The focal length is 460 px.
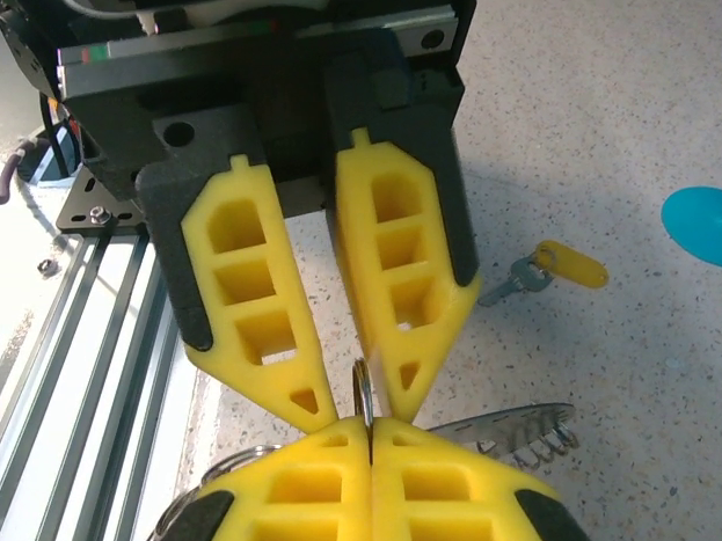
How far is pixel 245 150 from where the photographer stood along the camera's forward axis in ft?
0.313

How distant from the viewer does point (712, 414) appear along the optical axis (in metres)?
0.243

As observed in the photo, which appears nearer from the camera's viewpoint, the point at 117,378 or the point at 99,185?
the point at 117,378

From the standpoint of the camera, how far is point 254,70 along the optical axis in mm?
97

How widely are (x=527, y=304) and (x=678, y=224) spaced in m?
0.134

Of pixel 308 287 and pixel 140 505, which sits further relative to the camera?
pixel 308 287

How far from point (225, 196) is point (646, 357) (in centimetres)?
26.8

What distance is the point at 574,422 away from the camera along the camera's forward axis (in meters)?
0.244

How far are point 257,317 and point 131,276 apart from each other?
0.260 metres

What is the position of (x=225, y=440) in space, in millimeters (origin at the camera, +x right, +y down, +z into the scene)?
(-74, 93, 247)

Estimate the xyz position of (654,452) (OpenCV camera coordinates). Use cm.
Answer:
(15.4, 9.5, 23.3)

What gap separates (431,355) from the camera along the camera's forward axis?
0.322 ft

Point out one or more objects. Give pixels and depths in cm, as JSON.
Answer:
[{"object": "key", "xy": [569, 265], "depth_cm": 30.0}]

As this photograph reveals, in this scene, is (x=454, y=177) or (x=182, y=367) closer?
(x=454, y=177)

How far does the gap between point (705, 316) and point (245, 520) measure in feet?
1.037

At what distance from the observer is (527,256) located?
1.006ft

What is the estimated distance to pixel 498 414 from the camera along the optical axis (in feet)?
0.793

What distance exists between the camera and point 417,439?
80 mm
